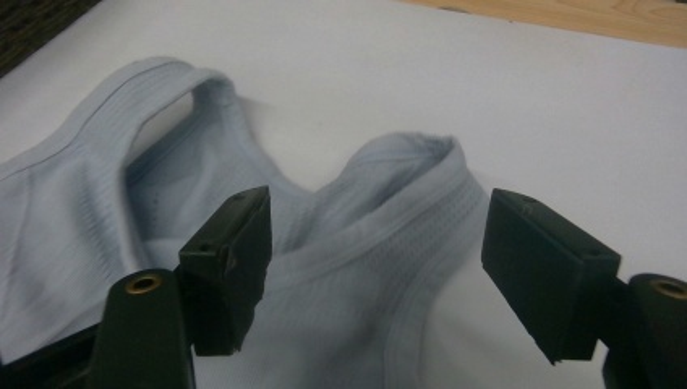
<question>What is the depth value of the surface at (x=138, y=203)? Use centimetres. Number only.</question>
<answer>20.6</answer>
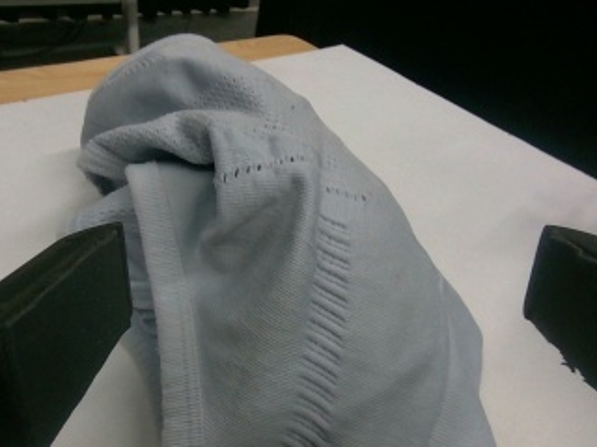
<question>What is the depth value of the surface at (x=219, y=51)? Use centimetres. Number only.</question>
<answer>20.8</answer>
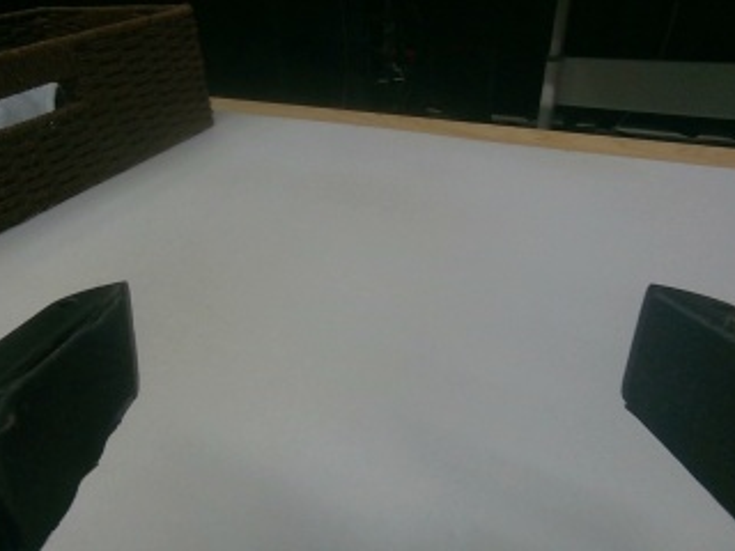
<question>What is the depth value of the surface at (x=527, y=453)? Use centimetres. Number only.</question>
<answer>20.0</answer>
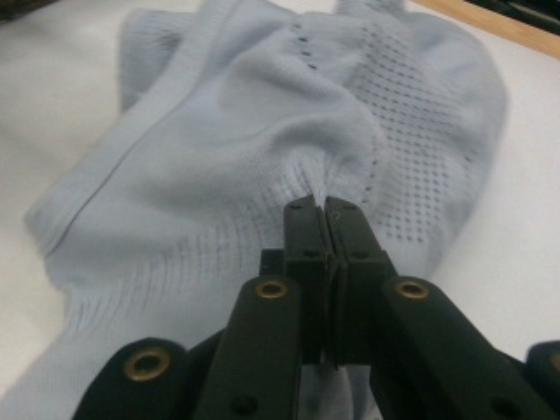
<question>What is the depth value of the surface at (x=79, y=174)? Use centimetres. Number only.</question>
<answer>15.5</answer>
